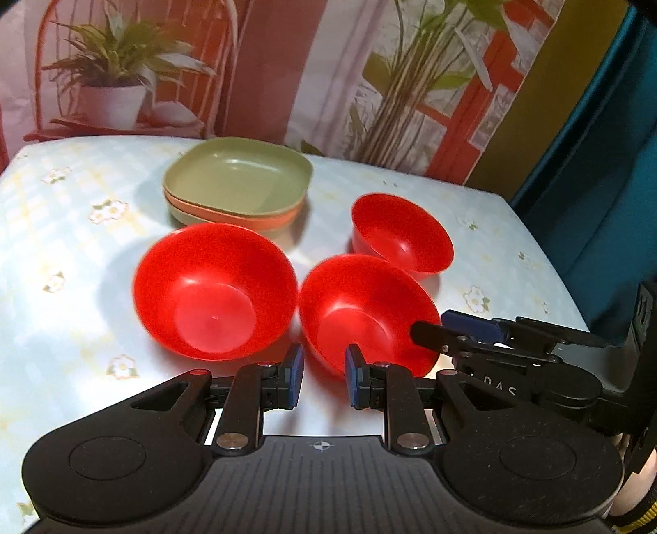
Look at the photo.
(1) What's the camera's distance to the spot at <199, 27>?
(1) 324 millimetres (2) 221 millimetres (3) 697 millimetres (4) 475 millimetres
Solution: 1
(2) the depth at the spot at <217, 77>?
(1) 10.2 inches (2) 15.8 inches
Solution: 2
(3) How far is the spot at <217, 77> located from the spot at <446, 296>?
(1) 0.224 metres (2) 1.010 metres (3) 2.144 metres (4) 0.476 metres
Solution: 4
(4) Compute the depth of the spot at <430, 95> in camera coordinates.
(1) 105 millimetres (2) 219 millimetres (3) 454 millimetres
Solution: 3
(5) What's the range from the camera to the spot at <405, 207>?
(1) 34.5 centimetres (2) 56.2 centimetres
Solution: 1
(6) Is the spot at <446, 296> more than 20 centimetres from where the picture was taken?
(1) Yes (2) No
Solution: 1
